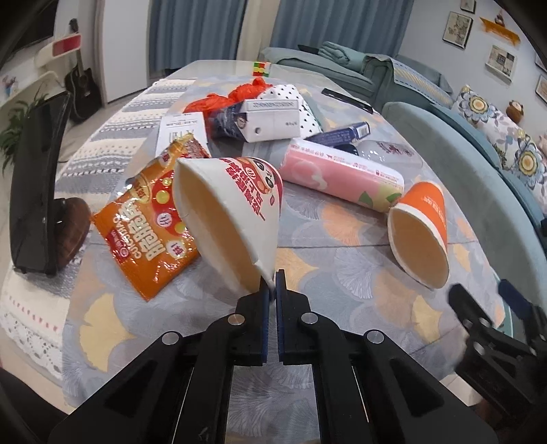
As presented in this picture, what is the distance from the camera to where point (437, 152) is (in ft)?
2.433

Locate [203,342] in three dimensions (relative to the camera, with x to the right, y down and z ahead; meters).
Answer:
(-0.024, 0.040, 0.062)

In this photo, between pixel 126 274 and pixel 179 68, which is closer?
pixel 126 274

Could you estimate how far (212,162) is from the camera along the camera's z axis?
0.088 meters

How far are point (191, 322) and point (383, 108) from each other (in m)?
1.468

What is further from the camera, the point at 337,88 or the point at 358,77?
the point at 358,77

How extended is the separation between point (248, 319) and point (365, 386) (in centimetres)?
5.3

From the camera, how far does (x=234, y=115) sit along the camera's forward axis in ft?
0.525

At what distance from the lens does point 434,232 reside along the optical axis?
139 mm

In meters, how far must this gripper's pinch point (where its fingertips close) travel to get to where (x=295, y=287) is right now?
0.024

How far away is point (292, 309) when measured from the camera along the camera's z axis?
0.084m

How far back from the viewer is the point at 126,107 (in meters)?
0.325

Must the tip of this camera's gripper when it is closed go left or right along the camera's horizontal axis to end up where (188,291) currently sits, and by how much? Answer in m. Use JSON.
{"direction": "left", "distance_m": 0.058}

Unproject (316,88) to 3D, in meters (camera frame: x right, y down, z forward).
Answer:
(0.133, -0.429, 0.550)

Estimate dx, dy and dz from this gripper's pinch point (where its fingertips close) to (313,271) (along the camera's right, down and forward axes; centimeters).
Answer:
(3.1, 0.1, 2.7)

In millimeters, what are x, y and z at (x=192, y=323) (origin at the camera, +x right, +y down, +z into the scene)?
(-53, 64, 119)

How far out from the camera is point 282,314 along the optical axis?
0.267 feet

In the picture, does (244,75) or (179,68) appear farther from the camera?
(179,68)

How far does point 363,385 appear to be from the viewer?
0.171 feet

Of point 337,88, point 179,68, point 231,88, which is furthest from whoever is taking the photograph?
point 179,68

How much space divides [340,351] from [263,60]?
180.0 cm

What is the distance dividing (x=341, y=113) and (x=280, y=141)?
35.3 cm

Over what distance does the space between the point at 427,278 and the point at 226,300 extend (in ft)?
0.609

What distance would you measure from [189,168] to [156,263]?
0.078 m

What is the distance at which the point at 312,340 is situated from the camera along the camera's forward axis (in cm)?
6.7

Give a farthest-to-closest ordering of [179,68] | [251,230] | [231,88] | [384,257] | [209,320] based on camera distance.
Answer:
1. [179,68]
2. [231,88]
3. [384,257]
4. [209,320]
5. [251,230]

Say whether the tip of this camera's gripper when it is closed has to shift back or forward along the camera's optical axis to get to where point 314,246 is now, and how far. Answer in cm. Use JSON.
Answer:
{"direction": "forward", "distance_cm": 4.3}
